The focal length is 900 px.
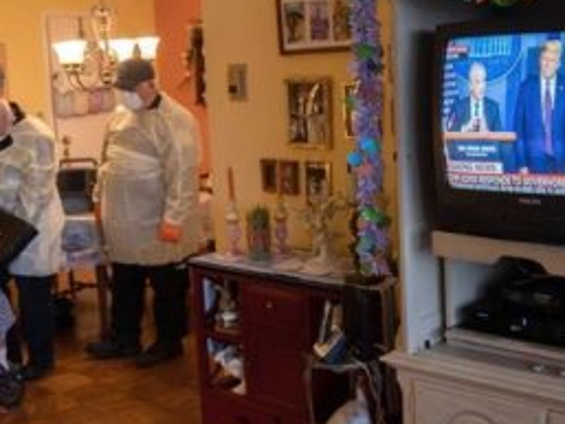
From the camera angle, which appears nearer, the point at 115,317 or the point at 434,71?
the point at 434,71

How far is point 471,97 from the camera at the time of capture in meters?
2.28

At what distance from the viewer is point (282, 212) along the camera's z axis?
362cm

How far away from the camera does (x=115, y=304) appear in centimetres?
502

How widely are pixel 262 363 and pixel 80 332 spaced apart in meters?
2.55

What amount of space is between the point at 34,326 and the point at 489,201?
3146mm

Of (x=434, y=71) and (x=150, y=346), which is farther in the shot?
(x=150, y=346)

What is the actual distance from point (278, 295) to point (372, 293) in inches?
18.1

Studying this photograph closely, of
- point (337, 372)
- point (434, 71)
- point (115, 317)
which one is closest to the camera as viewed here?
point (434, 71)

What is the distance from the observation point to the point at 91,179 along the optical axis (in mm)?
5746

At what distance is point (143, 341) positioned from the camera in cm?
528

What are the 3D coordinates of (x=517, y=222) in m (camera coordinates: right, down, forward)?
(0.60, 0.03, 2.25)

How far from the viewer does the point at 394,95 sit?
2.46 metres

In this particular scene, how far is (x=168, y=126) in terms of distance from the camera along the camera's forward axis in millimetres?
4629

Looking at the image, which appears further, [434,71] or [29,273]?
[29,273]

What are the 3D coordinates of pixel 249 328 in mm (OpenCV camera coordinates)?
(-117, 428, 3327)

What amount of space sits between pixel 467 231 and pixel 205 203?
308 cm

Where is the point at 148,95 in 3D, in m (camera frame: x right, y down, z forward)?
(-0.67, -0.59, 4.62)

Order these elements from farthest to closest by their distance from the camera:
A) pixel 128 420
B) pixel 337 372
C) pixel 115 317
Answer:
1. pixel 115 317
2. pixel 128 420
3. pixel 337 372

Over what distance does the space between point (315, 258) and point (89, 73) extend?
3574 millimetres

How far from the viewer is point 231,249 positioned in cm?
361

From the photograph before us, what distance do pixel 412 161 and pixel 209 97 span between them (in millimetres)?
1573

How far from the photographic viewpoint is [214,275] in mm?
3450
